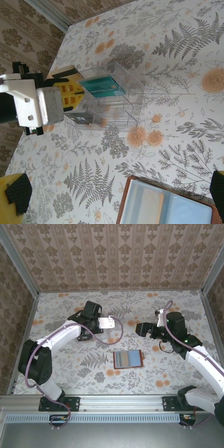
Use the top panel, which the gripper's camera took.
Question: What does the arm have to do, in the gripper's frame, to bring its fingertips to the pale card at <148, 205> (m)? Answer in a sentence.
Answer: The arm brings its fingertips to the pale card at <148, 205> by translating the gripper 0.045 m right, 0.184 m down and 0.127 m forward.

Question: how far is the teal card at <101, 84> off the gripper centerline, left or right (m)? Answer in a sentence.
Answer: The sideways correction needed to align the end effector with the teal card at <101, 84> is 0.034 m left.

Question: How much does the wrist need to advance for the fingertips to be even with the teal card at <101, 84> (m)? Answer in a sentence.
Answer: Depth-wise, along the approach, the teal card at <101, 84> lies in front of the fingers by 0.274 m.

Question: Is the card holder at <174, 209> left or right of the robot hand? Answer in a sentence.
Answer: To reach the card holder at <174, 209>, the hand has to go right.

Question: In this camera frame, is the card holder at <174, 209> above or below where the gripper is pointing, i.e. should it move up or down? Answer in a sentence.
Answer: In this camera frame, the fingers aim at the card holder at <174, 209> once they move down.

